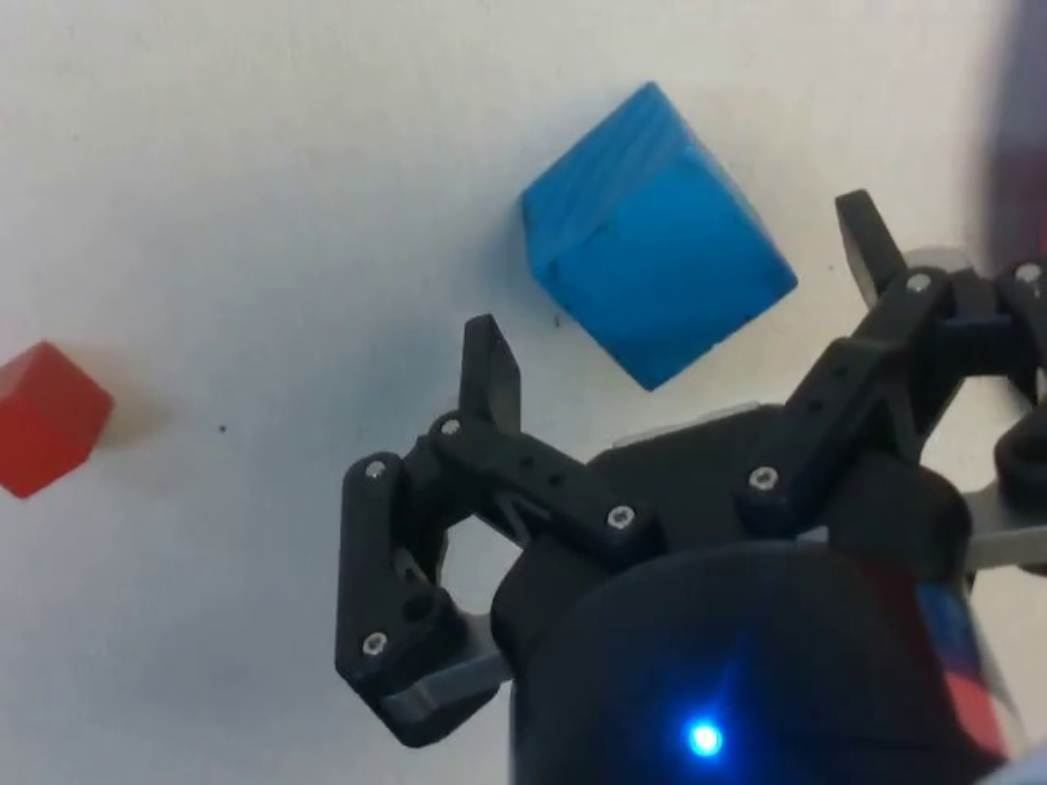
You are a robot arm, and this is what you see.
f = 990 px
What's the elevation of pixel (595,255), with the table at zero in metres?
0.062 m
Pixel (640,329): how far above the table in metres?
0.060 m
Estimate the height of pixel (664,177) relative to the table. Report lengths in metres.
0.064 m
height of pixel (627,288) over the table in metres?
0.061 m
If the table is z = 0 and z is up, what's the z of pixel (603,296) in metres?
0.061 m
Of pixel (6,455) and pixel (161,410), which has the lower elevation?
Pixel (161,410)
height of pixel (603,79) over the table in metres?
0.000 m
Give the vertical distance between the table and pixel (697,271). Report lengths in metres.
0.062 m
